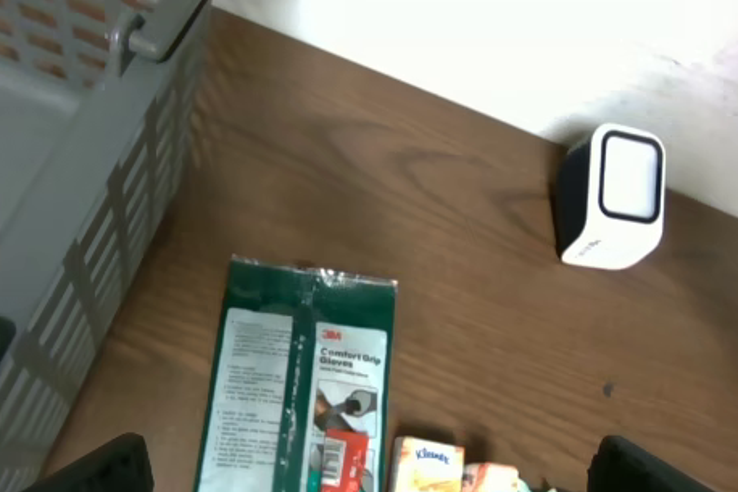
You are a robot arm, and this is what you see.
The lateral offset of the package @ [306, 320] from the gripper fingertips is five centimetres to the left.
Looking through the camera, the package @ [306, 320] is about forty-two centimetres away.
